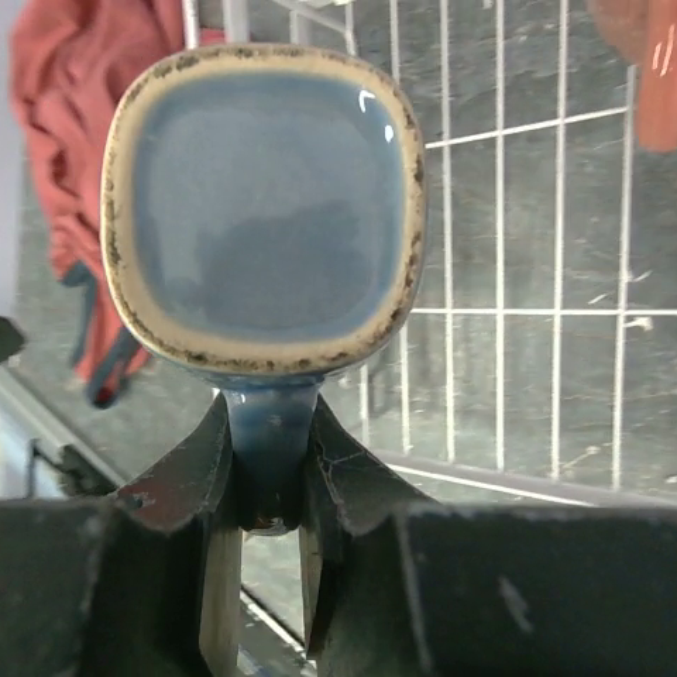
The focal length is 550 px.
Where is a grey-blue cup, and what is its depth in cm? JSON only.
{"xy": [264, 168], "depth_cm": 6.8}
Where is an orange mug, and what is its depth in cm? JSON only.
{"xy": [674, 38], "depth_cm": 15.6}
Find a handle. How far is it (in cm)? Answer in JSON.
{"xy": [674, 69], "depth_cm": 16.1}
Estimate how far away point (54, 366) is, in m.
0.646
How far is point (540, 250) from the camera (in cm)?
29.4
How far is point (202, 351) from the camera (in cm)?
7.0
